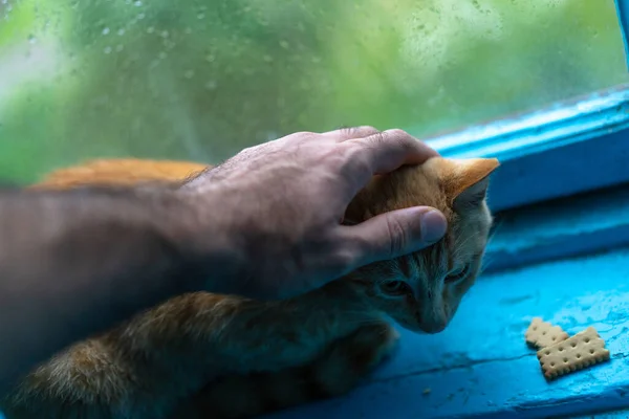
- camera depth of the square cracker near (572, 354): 718 mm
